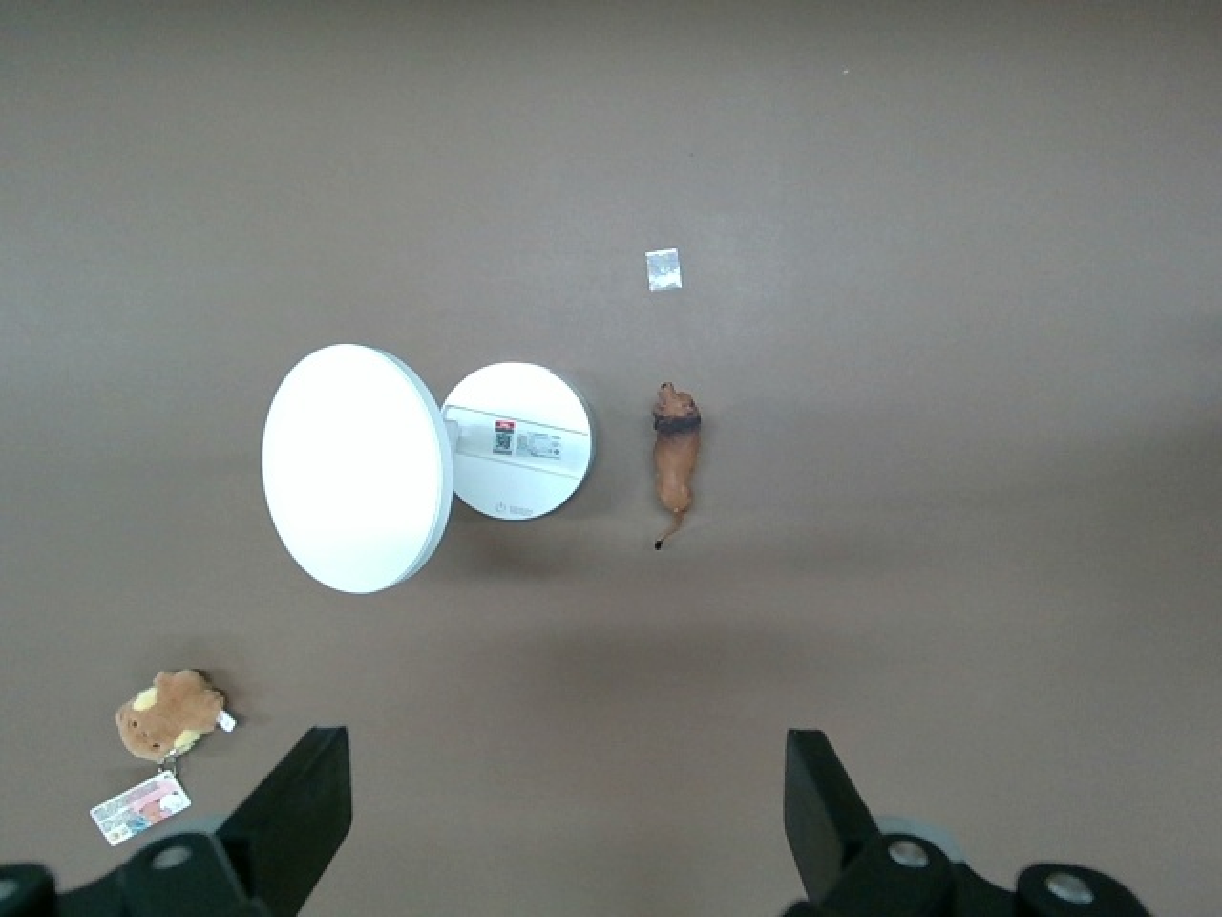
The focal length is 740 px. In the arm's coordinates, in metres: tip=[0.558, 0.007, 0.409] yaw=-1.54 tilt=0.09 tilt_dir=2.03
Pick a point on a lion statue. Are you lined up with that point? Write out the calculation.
Lion statue: pixel (673, 461)
Spot straight below the gripper: (647, 479)
Offset right in the image ≈ 0.021 m
Offset up in the image ≈ 0.020 m
Image right, in the arm's axes = (cos(yaw), sin(yaw)) = (cos(-1.54), sin(-1.54)) = (0.031, -1.000)
Image up, in the arm's axes = (-sin(yaw), cos(yaw)) = (1.000, 0.031)
Move = offset right × image right + offset up × image up = 0.021 × (0.031, -1.000) + 0.020 × (1.000, 0.031) = (0.021, -0.020) m
Goal = tip + move = (0.558, 0.007) + (0.021, -0.020) = (0.579, -0.013) m
Distance to move = √(0.021² + (-0.020)²) = 0.029 m
Lined up (within 0.02 m)? 0.029 ≥ 0.02, so no
